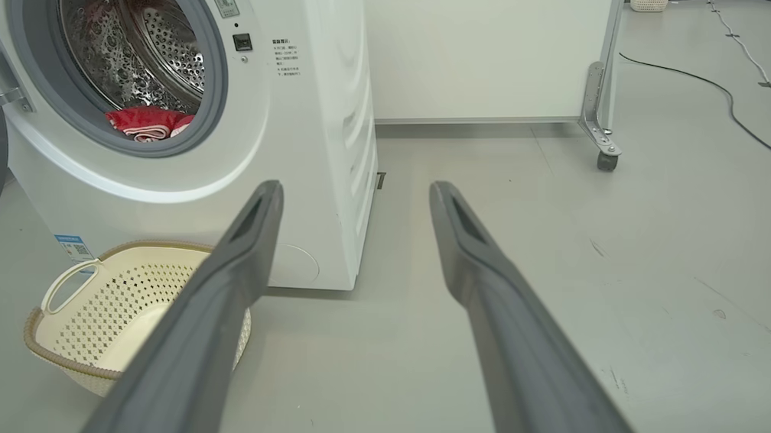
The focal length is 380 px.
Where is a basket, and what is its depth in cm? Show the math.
Pixel: (85, 336)
Edges: (59, 366), (150, 241)
Size in the image = √((150 − 59)² + (366 − 241)²) = 155 px
True size ≈ 23.7 cm
Depth = focal length × true size / size in the image = 380 × 23.7 / 155 = 58.1 cm
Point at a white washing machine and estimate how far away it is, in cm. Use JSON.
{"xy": [88, 33], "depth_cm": 63.7}
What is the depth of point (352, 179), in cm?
66.9
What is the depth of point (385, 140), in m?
1.25
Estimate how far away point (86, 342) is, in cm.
61.0
